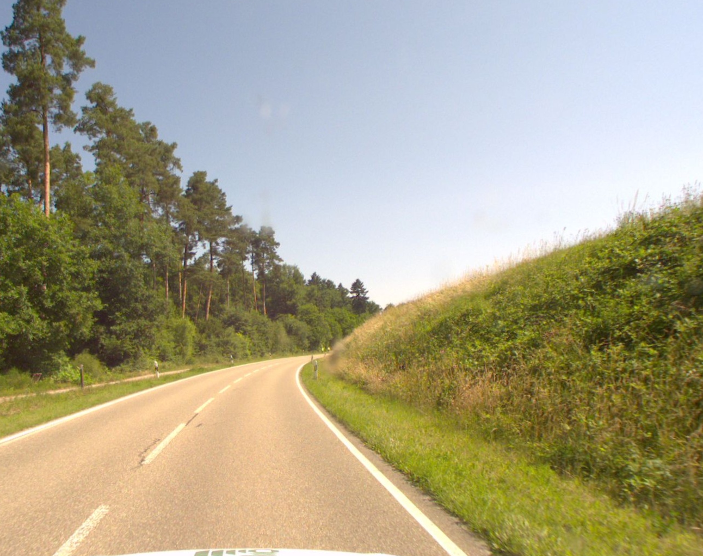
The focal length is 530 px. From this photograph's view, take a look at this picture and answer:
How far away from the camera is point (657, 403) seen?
285 inches

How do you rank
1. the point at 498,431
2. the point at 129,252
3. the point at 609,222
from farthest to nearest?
the point at 129,252 → the point at 609,222 → the point at 498,431

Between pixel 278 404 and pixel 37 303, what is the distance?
1940 centimetres

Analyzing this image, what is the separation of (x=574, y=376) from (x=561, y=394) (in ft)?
1.91

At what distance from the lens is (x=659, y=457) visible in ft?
19.6

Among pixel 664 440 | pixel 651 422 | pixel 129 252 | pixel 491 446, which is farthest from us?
pixel 129 252

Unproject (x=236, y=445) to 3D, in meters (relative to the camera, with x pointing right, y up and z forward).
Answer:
(-1.83, -2.59, 7.90)

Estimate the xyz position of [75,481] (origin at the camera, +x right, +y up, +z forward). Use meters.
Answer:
(-3.19, -2.30, 5.38)

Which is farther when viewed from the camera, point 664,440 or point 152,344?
point 152,344

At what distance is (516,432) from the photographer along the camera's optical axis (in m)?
8.60

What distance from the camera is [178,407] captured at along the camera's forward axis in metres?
13.0

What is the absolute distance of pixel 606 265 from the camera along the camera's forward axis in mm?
13164

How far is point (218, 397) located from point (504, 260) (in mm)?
11386

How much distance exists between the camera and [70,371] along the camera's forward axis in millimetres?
30597

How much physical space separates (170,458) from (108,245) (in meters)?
35.2

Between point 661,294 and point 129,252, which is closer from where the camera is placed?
point 661,294

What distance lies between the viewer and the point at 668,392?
7.61 m

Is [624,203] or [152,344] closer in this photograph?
[624,203]

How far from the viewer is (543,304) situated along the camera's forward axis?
14.1m

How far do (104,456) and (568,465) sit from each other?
605 cm

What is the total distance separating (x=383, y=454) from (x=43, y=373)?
2640cm

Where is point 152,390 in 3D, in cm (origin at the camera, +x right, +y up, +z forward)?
(-746, -406, 1828)

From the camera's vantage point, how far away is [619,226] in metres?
14.8
